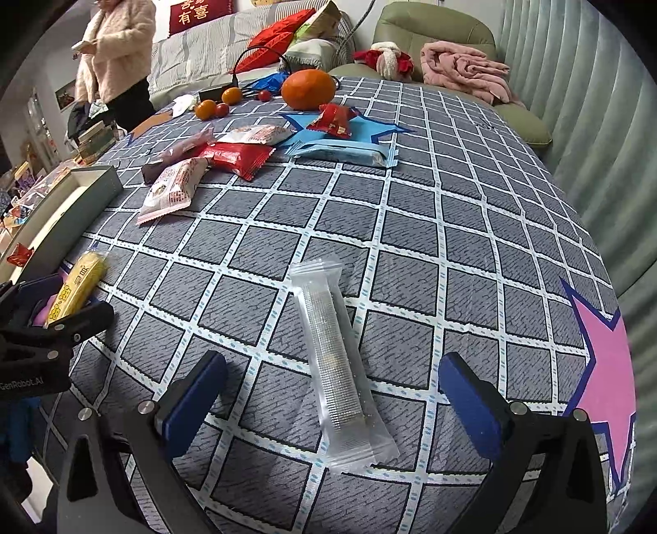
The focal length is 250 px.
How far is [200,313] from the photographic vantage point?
12.2 cm

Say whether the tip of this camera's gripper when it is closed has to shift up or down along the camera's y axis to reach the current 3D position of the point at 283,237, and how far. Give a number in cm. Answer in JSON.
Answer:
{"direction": "up", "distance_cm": 6.2}

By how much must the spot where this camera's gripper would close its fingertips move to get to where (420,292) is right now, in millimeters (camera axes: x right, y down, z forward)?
(46, -30, 1)

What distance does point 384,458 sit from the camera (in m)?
0.085

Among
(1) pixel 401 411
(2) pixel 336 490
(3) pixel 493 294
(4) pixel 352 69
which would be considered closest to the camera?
(2) pixel 336 490

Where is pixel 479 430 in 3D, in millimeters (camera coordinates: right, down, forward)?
(50, 50, 63)

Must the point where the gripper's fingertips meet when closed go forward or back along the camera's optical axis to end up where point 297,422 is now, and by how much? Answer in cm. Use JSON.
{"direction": "back", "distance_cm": 3.5}

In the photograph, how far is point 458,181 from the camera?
0.192 meters

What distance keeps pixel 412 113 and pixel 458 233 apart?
251 mm

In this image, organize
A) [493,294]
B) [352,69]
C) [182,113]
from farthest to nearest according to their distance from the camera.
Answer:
1. [352,69]
2. [182,113]
3. [493,294]

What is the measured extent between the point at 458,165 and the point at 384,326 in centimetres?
19.2

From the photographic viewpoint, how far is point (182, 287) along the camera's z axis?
0.132 metres

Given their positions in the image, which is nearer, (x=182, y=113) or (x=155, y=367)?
(x=155, y=367)

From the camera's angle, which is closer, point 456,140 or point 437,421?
point 437,421

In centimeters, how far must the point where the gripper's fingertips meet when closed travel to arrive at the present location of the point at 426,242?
8.6

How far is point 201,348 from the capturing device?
11.2 centimetres

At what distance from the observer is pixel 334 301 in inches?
4.96

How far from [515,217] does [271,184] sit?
20.6cm

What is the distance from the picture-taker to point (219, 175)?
0.647 feet

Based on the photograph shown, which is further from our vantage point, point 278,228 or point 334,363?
point 278,228

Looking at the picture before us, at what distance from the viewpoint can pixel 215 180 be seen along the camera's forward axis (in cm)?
19.2

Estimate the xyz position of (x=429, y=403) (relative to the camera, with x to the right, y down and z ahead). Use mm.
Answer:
(44, 55, 98)

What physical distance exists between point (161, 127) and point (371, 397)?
51.0 cm

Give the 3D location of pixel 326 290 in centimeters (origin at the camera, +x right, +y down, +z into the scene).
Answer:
(-0.3, 0.5, 12.8)

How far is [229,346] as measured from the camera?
113 millimetres

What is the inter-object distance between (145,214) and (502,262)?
10.64 inches

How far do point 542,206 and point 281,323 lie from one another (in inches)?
10.48
